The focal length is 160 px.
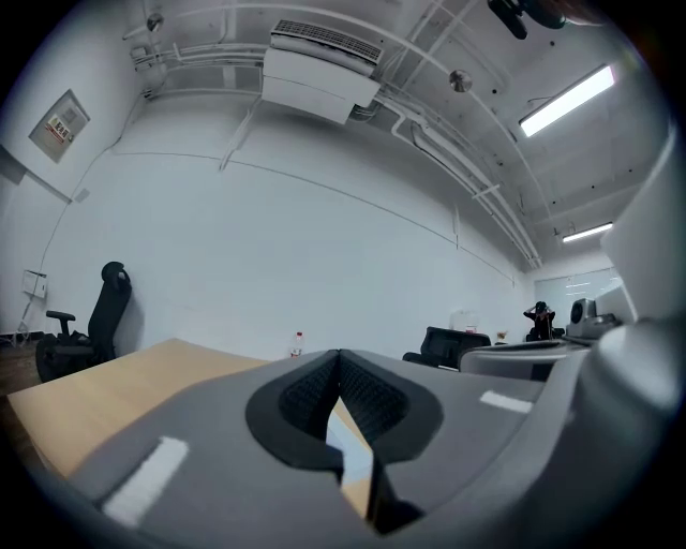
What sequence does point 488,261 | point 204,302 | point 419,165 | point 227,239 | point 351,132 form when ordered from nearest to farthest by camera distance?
point 204,302
point 227,239
point 351,132
point 419,165
point 488,261

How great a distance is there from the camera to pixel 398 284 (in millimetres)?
1392

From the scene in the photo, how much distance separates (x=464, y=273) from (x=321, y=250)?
1.925 metres

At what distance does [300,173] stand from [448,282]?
1918 millimetres

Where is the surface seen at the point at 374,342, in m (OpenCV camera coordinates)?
(0.273, 0.563, 1.213)

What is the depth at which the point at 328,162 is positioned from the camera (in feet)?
4.449

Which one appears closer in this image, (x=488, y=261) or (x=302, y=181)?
(x=302, y=181)

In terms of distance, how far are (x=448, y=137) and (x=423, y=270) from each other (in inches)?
66.83

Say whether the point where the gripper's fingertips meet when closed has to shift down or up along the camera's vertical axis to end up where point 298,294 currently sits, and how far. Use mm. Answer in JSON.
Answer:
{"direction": "down", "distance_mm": 98}

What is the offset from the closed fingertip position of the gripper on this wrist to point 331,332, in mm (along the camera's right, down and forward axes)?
(-69, 380, 997)

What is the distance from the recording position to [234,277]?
93.5 centimetres

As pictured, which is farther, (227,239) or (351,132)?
(351,132)

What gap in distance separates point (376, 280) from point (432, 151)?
1.460 meters

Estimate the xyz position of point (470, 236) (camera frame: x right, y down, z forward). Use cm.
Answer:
(199.9, -55.2, 207.5)

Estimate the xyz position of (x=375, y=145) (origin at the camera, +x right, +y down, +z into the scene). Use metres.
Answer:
(0.433, -1.557, 1.660)

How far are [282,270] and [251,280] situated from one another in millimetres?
214

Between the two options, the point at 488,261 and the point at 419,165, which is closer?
the point at 419,165

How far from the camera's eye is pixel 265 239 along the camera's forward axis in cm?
104.7

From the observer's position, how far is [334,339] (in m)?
1.107

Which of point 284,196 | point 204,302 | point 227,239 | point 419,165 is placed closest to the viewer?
point 204,302

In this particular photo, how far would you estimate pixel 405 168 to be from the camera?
177.0 cm

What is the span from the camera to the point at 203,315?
0.823m

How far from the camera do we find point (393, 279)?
1.383 metres

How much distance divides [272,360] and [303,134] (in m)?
2.013

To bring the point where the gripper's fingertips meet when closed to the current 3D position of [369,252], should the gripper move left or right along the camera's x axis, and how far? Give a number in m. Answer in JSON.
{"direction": "right", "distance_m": 0.234}

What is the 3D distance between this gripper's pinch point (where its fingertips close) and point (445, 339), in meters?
0.760

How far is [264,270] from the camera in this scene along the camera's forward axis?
3.329ft
